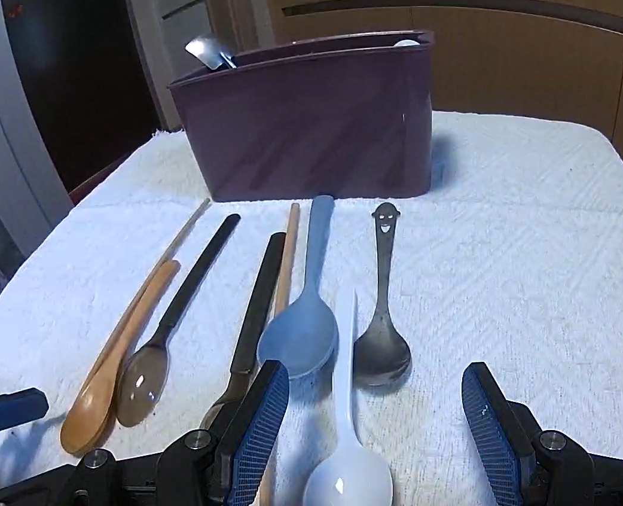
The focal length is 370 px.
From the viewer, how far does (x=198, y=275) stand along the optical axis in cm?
23.1

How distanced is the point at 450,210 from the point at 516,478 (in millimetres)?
191

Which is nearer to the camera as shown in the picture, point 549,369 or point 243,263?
point 549,369

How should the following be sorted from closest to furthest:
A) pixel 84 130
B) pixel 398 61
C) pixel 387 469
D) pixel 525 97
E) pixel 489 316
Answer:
1. pixel 387 469
2. pixel 489 316
3. pixel 398 61
4. pixel 525 97
5. pixel 84 130

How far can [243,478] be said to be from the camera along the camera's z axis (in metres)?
0.074

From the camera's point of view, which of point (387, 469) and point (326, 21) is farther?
point (326, 21)

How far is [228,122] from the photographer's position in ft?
0.809

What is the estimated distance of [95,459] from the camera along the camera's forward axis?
0.223 ft

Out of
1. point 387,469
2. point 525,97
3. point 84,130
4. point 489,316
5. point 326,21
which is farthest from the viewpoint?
point 84,130

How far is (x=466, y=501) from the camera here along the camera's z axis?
10.2 centimetres

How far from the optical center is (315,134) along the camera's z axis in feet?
0.774

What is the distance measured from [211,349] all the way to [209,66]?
0.757 ft

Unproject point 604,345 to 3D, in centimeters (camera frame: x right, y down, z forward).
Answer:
(13.6, 4.3, 12.9)

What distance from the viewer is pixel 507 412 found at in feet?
0.256

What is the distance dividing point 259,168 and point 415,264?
136mm

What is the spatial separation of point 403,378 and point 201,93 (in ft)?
0.730

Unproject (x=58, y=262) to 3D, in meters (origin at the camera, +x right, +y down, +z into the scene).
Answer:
(-0.253, 0.006, 0.303)

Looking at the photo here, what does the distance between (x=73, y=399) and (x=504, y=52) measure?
0.782 meters

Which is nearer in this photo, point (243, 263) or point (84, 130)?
point (243, 263)

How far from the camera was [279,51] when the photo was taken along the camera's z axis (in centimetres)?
27.5

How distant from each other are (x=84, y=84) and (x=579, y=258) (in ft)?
8.191

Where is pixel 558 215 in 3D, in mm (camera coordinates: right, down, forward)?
(160, -27, 201)

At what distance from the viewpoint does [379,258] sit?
0.209m
